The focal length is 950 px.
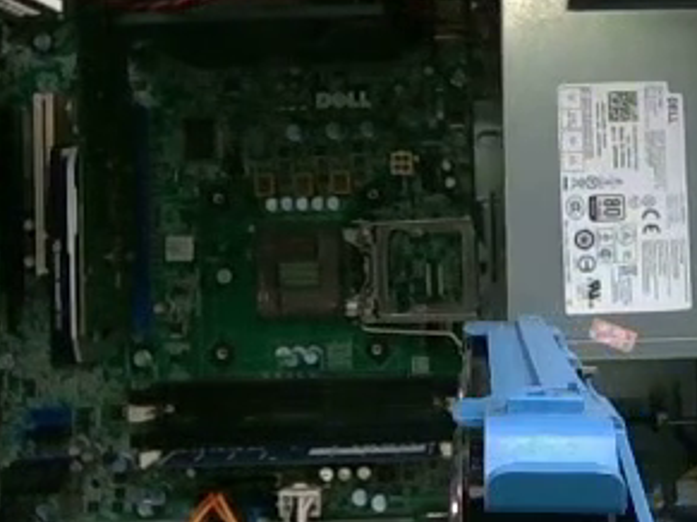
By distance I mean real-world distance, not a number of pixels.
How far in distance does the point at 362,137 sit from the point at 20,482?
0.22 m

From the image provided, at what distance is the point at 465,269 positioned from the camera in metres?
0.43

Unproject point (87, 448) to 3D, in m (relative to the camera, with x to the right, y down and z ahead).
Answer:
(-0.123, 0.089, 0.482)

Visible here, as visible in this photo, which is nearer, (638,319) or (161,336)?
(638,319)

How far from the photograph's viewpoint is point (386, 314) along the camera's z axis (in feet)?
1.51

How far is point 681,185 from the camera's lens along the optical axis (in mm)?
307

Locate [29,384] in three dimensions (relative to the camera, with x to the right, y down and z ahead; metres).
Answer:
(-0.151, 0.058, 0.484)

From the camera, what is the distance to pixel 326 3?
12.57 inches

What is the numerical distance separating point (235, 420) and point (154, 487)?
5.2cm

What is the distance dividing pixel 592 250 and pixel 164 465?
247 millimetres

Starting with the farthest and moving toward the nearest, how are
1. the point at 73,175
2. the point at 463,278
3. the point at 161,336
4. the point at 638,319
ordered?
1. the point at 161,336
2. the point at 463,278
3. the point at 73,175
4. the point at 638,319

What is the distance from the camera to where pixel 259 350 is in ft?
1.55

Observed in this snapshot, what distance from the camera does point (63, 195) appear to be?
0.41m

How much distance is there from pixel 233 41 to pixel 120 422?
0.21 meters

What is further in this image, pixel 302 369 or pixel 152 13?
pixel 302 369

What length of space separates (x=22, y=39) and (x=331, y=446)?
0.25 m

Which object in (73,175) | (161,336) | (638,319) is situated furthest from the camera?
(161,336)

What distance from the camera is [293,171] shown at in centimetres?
46.5

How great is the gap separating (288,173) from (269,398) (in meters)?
0.11

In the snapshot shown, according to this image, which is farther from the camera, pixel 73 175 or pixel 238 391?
pixel 238 391

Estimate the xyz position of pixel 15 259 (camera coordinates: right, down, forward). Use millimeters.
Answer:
(-158, -1, 480)

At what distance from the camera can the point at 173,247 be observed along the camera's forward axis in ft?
1.56

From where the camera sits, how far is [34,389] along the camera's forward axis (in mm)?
484
